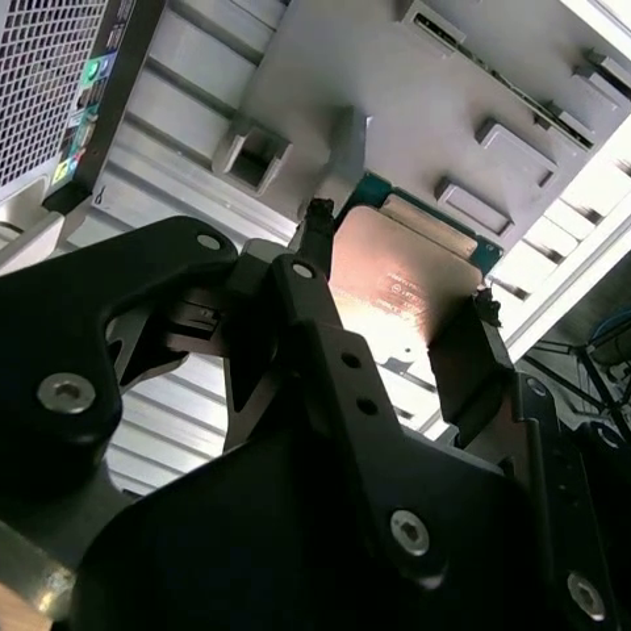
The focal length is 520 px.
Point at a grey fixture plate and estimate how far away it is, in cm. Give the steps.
Position in the image: (343, 53)
Opposite edges: (259, 124), (619, 124)
Size in the image = 619 - 259 = 360 px
True size: about 23.8 cm
Distance from the camera = focal length * true size / size in the image = 520 * 23.8 / 360 = 34.4 cm
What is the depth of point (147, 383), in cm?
48.3
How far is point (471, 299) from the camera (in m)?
0.146
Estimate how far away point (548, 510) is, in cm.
7.7
